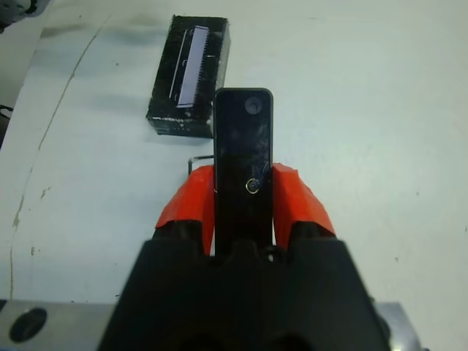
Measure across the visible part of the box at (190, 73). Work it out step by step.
Actual span ≈ 11.2 cm
Endpoints: (177, 135), (203, 17)
Span in pixels = √((203 − 177)² + (135 − 17)²) = 121 px
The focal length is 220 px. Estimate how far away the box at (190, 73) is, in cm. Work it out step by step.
Distance = focal length × actual span ÷ span in pixels = 220 × 11.2 ÷ 121 = 20.4 cm
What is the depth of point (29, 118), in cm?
21.9
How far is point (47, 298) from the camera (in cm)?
17.0
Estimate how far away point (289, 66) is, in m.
0.212
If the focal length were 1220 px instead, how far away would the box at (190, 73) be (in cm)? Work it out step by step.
Distance = focal length × actual span ÷ span in pixels = 1220 × 11.2 ÷ 121 = 112.9 cm
